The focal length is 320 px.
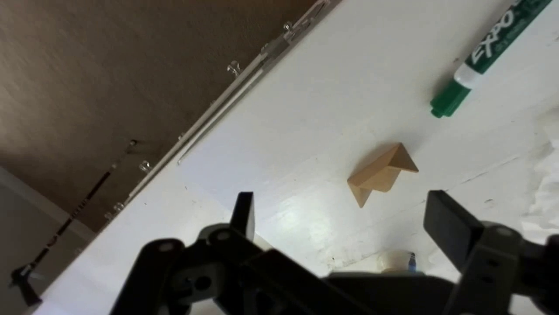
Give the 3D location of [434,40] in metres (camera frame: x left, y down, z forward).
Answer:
(-0.106, -0.083, 0.223)

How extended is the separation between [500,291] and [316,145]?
0.223 meters

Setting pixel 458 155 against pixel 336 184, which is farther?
pixel 336 184

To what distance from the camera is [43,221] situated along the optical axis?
7.386ft

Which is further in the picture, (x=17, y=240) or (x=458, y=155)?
(x=17, y=240)

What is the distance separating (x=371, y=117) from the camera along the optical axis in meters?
0.268

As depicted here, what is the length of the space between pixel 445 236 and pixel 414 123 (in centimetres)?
14.1

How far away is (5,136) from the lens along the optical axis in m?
2.093

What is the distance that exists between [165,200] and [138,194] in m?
0.069

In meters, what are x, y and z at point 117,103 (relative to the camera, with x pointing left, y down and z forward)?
(0.883, -0.301, 1.728)

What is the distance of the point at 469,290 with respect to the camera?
3.10 inches

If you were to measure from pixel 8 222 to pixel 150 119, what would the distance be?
1275 mm

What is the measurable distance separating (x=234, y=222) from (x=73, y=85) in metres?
1.981

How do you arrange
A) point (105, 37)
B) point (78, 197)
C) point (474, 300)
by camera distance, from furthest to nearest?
point (78, 197)
point (105, 37)
point (474, 300)

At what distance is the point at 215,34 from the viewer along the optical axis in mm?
1356

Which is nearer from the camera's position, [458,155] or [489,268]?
[489,268]

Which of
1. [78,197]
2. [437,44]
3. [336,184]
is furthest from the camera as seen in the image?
[78,197]

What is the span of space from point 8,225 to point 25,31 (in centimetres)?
126.6

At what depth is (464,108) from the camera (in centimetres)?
24.5

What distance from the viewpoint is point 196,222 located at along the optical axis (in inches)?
29.34

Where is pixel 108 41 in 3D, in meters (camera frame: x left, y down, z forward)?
(0.811, -0.553, 1.503)

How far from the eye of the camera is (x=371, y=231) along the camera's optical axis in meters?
0.344

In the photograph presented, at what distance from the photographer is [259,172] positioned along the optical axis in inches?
13.06
